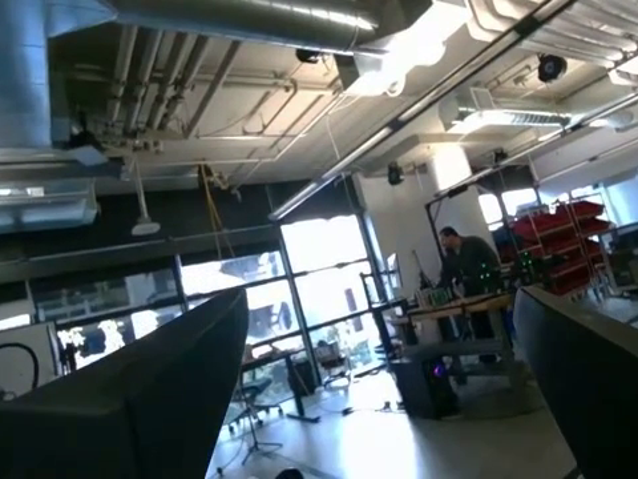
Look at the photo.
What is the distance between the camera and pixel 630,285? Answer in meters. 2.939 meters
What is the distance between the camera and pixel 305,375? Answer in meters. 4.563 meters
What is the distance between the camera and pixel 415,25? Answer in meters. 2.642 meters
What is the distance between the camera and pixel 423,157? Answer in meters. 5.118 meters
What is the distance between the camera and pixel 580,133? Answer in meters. 4.573 meters
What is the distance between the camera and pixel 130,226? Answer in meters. 4.641 meters
